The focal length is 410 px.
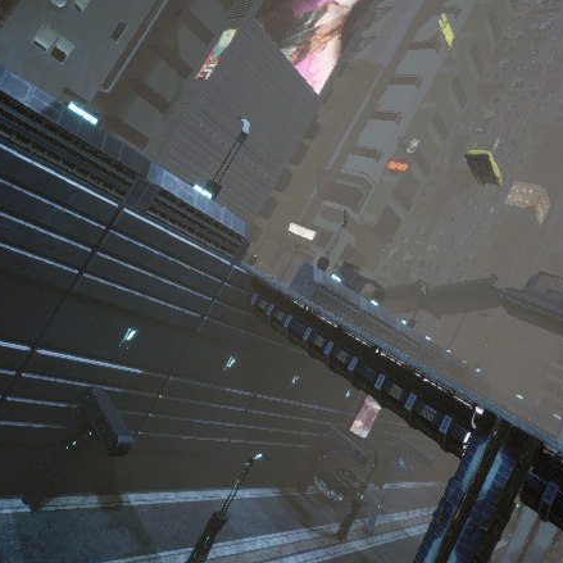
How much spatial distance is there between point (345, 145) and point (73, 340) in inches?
1934

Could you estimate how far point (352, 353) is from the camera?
17.0 metres

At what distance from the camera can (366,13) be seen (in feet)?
109

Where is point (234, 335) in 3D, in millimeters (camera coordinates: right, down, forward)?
(-2346, 2670, 21737)

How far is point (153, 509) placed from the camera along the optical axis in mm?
21088

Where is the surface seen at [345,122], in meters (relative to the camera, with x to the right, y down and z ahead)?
(9.72, -23.93, 58.92)

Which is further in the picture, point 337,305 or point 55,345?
point 337,305

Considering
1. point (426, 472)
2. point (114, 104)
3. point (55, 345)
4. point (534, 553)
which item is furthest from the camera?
point (426, 472)

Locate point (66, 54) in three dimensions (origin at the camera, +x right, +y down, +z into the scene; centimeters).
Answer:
(-1225, -1307, 2343)

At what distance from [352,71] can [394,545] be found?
61984 mm

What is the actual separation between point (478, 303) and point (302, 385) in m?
23.1

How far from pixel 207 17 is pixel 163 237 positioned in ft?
67.1

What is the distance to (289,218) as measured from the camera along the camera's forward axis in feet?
196

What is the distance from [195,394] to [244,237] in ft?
26.9

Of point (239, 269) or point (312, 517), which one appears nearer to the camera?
point (239, 269)

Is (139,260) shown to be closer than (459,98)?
Yes

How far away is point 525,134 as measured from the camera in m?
67.7

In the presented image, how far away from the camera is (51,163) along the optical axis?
592 inches

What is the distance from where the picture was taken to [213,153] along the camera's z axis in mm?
29395

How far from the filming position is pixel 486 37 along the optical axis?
5504 centimetres

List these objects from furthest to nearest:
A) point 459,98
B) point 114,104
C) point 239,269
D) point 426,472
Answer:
point 459,98 → point 426,472 → point 114,104 → point 239,269

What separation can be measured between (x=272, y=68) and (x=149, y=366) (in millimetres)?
22893

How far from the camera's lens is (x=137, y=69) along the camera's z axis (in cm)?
2713
